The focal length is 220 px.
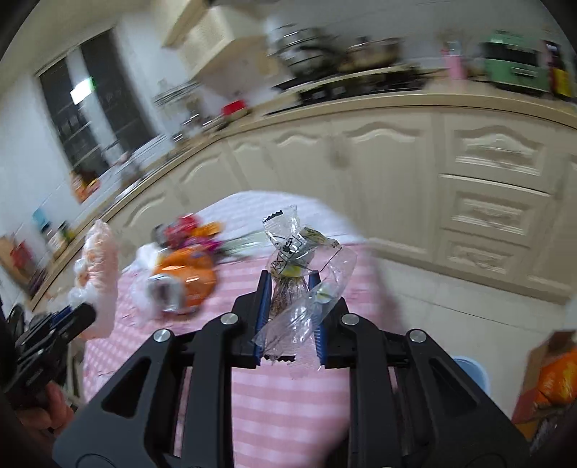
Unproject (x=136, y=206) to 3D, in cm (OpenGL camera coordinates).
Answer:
(-84.7, 8.4, -101.8)

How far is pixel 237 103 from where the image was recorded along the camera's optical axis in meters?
1.651

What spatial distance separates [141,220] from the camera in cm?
105.1

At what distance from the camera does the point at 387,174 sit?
0.733 meters

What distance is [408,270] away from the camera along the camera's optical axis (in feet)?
3.134

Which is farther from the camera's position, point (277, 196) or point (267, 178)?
point (267, 178)

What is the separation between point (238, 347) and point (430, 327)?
0.944 metres

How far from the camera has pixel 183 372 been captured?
0.213 feet

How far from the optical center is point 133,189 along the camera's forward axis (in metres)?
0.999

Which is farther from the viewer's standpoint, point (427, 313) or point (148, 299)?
point (427, 313)

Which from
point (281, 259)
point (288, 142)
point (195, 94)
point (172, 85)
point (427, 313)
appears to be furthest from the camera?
point (195, 94)

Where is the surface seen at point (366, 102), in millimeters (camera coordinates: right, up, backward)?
(240, 379, -600)

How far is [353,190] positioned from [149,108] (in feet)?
5.648

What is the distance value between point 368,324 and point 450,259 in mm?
936

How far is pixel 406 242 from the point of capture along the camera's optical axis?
0.875 meters

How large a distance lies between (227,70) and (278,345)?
7.008 feet

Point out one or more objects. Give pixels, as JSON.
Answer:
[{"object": "blue bin", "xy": [472, 371]}, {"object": "clear plastic wrapper", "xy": [299, 270]}, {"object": "bag", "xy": [97, 274]}]

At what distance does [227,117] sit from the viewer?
5.481ft
